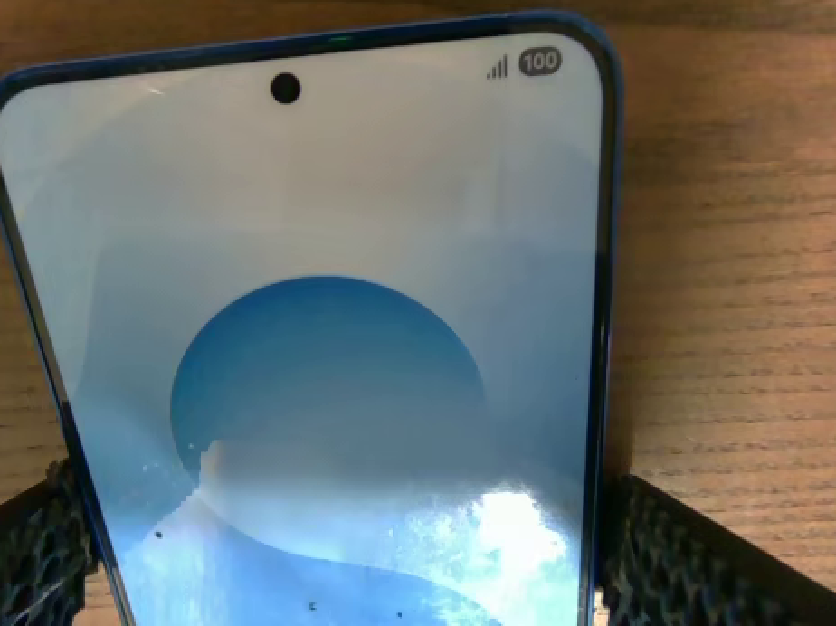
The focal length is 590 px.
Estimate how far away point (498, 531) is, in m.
0.09
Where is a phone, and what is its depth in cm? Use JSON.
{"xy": [306, 208], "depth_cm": 7.2}
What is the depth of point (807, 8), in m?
0.07
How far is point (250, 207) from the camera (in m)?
0.07
